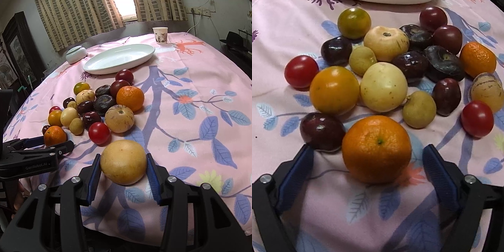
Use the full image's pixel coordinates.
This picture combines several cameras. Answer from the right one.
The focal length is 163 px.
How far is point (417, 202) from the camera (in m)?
0.083
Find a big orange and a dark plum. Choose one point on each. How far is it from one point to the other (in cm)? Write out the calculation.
Big orange: at (377, 148), depth ≈ 8.8 cm
Dark plum: at (321, 130), depth ≈ 10.1 cm
Gap in the image plane ≈ 3.6 cm
Depth gap = 10.1 − 8.8 = 1.3 cm
Straight-line distance = √(gap in the image plane² + depth gap²) = √(3.6² + 1.3²) = 3.8 cm
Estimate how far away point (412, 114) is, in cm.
11.8
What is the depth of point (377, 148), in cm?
8.8
